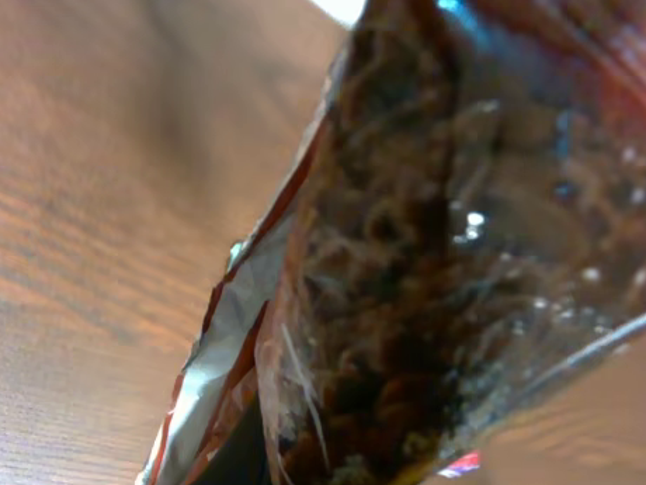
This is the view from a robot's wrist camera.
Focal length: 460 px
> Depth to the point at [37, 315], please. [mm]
around 287 millimetres
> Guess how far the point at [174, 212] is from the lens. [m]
around 0.342 metres
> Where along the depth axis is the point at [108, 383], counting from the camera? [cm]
around 31.0 centimetres
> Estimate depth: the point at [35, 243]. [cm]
around 28.8 centimetres
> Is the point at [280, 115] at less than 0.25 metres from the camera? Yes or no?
no
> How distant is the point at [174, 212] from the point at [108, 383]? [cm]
around 13.0 centimetres
